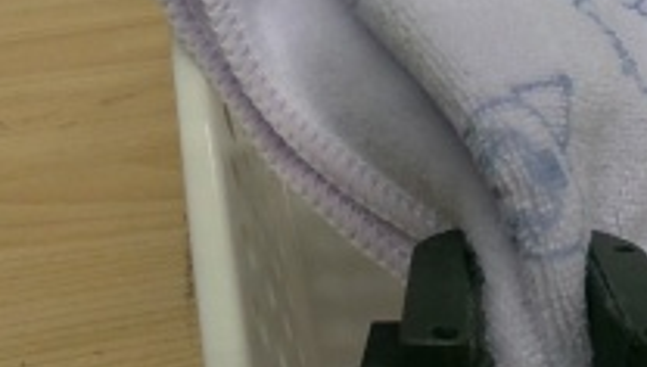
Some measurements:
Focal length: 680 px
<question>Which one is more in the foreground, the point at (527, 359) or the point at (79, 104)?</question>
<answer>the point at (527, 359)</answer>
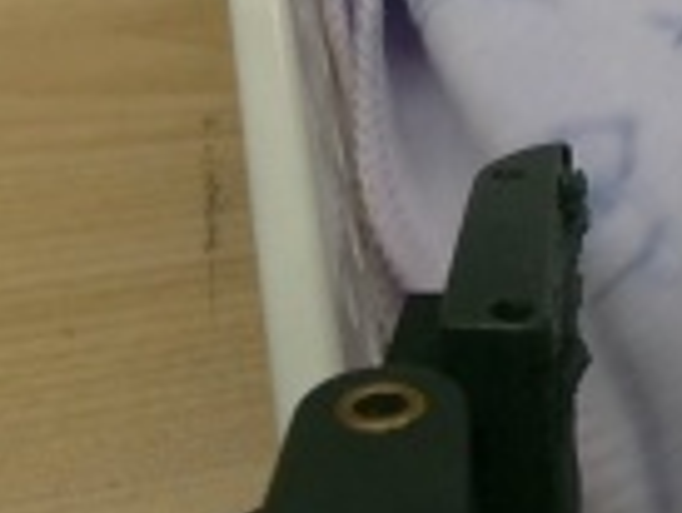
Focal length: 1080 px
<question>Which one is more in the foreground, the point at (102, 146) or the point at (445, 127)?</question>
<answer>the point at (445, 127)</answer>
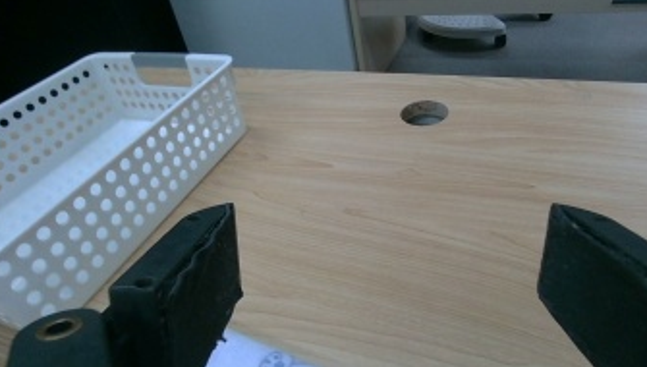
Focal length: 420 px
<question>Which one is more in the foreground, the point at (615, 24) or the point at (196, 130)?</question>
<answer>the point at (196, 130)</answer>
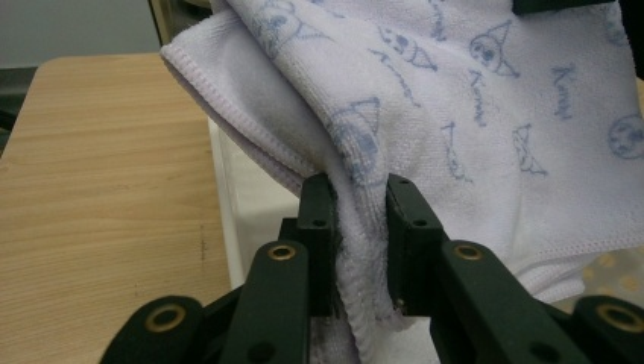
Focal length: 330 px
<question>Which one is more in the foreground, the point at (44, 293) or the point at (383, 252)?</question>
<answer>the point at (383, 252)</answer>
